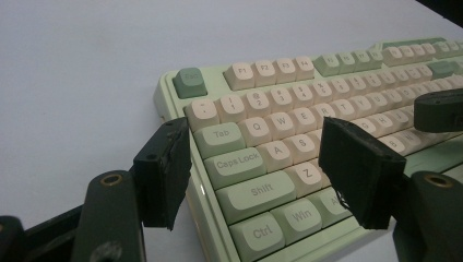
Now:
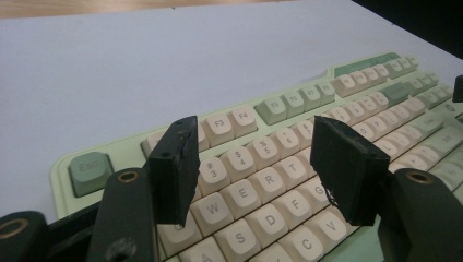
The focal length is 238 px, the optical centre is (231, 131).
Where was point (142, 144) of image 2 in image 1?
[224, 73]
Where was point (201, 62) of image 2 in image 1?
[259, 30]
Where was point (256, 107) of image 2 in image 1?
[313, 60]
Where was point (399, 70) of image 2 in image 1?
[446, 51]
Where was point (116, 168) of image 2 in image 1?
[206, 86]
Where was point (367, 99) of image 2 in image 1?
[412, 69]
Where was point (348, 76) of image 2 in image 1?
[397, 49]
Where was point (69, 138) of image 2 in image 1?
[157, 70]
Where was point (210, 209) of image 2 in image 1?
[279, 121]
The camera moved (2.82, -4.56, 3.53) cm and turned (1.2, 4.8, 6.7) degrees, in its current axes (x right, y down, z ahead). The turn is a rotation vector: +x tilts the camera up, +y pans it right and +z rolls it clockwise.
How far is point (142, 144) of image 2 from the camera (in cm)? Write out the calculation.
In image 1: (224, 73)
Lens distortion: small
Corrected for the turn = (224, 73) rotated by (-1.2, -4.8, -6.7) degrees = (198, 80)
Shift in y = 80 − 144 = -64 px
Pixels from centre = 80 − 131 = -51 px
Depth = (focal length × move down − pixels from centre × move ahead) ÷ shift = (238 × (-4.56) − (-51) × 3.53) ÷ (-64) = (-1085.28 − (-180.03)) ÷ (-64) = -905.25 ÷ (-64) = 14.1 cm
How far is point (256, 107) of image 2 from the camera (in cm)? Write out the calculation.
In image 1: (313, 60)
Lens distortion: small
Corrected for the turn = (313, 60) rotated by (-1.2, -4.8, -6.7) degrees = (283, 59)
Shift in y = 59 − 107 = -48 px
Pixels from centre = 59 − 131 = -72 px
Depth = (focal length × move down − pixels from centre × move ahead) ÷ shift = (238 × (-4.56) − (-72) × 3.53) ÷ (-48) = (-1085.28 − (-254.16)) ÷ (-48) = -831.12 ÷ (-48) = 17.3 cm
